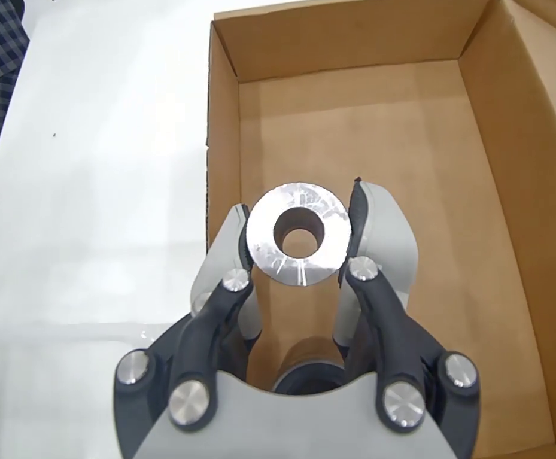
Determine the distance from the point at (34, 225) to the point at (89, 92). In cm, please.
The distance of the point at (34, 225) from the point at (89, 92) is about 13.6 centimeters.
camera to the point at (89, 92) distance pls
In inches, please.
Seen from the camera, the point at (89, 92) lies at a depth of 11.3 inches.
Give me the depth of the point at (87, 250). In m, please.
Measured from the camera, the point at (87, 250) is 0.248 meters away.
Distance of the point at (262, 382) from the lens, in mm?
Measured from the camera, the point at (262, 382) is 201 millimeters away.
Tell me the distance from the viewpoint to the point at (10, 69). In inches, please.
The point at (10, 69) appears at a camera distance of 16.5 inches.
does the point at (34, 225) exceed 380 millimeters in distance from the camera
No
